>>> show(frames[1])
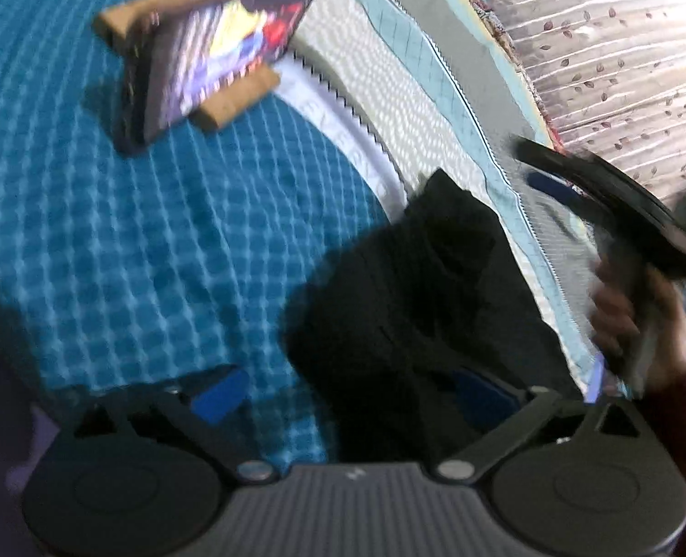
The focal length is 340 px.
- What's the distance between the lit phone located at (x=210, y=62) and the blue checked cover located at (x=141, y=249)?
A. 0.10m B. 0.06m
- A
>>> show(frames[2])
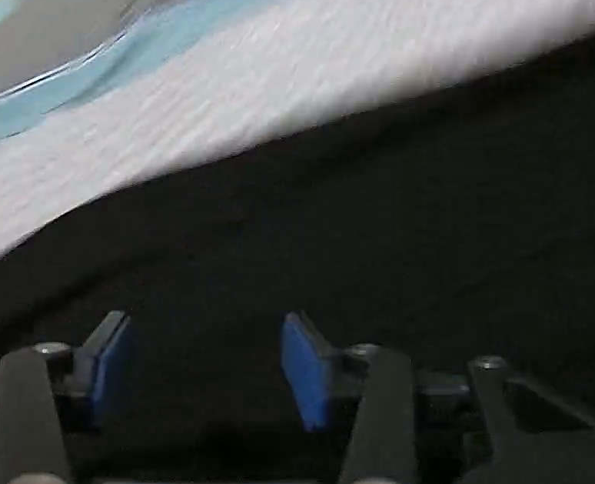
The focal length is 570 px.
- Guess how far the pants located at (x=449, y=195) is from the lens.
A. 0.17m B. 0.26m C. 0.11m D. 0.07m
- B
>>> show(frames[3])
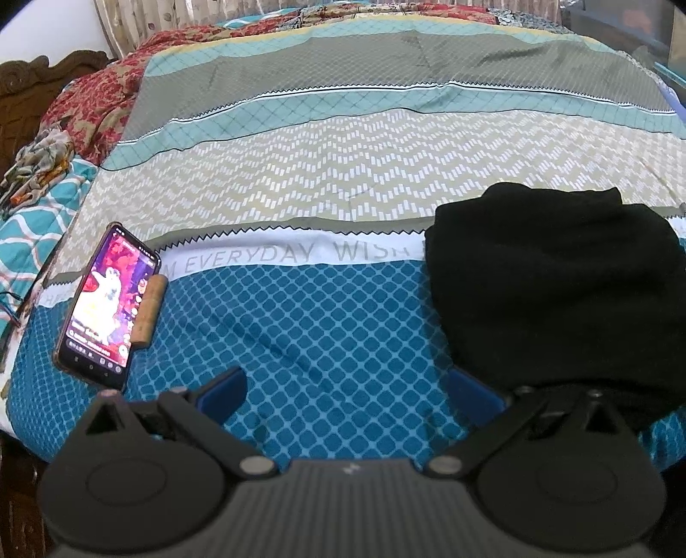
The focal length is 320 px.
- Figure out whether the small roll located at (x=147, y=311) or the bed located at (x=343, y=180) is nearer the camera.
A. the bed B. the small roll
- B
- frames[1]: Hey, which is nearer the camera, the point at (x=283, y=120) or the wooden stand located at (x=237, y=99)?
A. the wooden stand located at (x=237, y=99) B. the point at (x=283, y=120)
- A
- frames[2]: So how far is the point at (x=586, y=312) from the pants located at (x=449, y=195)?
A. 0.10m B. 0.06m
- A
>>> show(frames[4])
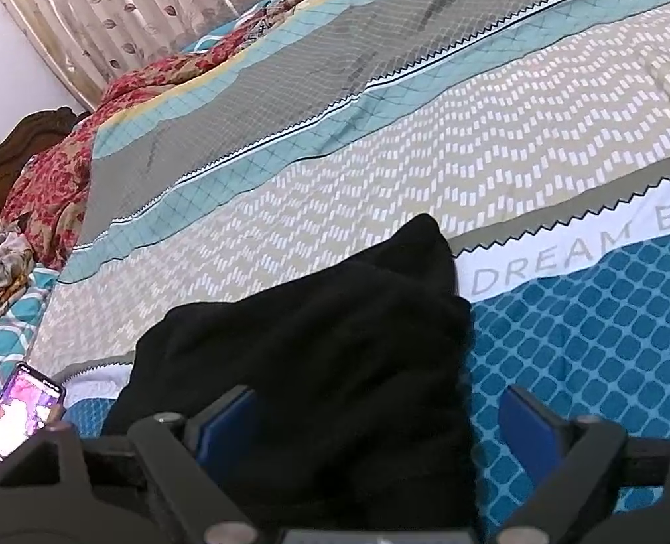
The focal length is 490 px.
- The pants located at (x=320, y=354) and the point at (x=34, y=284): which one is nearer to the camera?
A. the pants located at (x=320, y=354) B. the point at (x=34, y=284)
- A
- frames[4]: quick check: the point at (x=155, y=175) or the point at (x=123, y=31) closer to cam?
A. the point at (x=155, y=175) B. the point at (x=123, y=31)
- A
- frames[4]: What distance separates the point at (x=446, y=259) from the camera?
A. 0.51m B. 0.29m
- B
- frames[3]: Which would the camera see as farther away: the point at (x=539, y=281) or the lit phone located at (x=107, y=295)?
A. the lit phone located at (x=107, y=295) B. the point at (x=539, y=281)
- A
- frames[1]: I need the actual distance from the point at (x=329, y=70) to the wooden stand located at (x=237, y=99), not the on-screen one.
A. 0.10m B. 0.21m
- A
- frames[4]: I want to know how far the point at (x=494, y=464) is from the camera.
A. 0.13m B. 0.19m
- B
